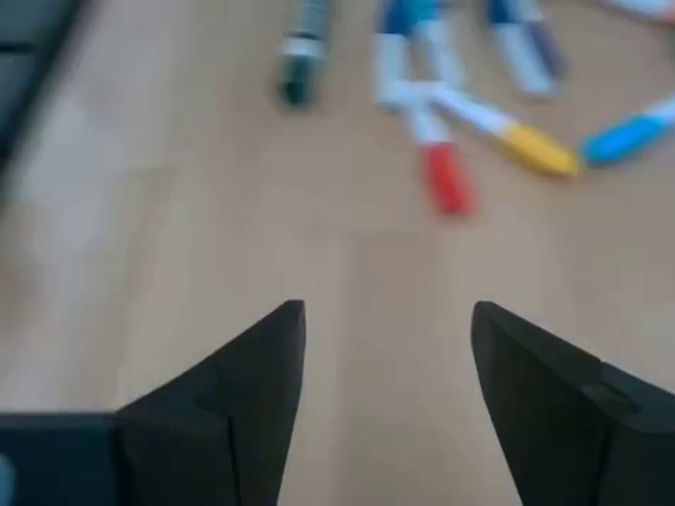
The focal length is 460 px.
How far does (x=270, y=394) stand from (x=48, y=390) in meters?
0.164

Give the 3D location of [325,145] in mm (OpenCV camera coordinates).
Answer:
(-6, -56, 241)

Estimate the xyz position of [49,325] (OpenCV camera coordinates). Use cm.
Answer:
(-12.9, 3.3, 20.8)

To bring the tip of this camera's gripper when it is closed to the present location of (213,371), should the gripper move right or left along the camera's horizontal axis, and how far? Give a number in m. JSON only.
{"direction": "left", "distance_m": 0.033}

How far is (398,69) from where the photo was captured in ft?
0.835

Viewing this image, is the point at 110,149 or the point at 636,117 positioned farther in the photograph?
the point at 110,149

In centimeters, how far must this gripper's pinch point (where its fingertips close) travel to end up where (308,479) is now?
8.9

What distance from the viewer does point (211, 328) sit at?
199mm

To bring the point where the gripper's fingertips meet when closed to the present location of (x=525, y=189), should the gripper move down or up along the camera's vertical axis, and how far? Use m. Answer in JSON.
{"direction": "up", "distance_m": 0.049}

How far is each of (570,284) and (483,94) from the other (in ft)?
0.379

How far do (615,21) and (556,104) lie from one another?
0.080 meters

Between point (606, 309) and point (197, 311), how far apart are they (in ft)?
0.566

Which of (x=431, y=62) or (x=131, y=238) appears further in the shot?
(x=431, y=62)

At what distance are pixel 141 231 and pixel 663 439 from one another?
0.734 feet

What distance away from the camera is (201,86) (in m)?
0.273

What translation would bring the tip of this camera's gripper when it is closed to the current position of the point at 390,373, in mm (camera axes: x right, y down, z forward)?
(8, 29, 72)

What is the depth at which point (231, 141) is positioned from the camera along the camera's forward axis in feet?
0.818

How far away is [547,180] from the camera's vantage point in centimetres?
21.6

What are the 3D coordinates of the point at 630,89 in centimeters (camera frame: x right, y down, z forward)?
(15.6, -8.7, 23.7)

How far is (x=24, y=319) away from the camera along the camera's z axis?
21.1 cm

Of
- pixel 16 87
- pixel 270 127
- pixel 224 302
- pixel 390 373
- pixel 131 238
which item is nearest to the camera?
pixel 390 373

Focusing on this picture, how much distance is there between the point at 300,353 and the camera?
0.319ft

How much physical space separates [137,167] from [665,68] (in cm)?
29.0

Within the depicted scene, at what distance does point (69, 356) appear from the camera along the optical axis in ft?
0.656

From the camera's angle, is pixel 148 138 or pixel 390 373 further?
pixel 148 138

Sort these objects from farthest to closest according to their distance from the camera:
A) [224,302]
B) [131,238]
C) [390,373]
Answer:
[131,238], [224,302], [390,373]

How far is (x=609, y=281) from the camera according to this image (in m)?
0.189
